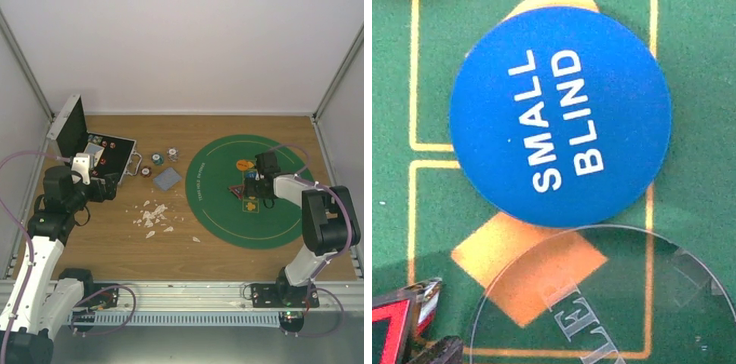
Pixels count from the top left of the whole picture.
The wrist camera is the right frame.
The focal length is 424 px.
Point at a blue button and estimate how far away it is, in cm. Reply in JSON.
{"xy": [561, 115], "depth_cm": 9.1}
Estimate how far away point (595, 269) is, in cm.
9.5
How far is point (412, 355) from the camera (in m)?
0.092
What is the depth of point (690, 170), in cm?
9.5
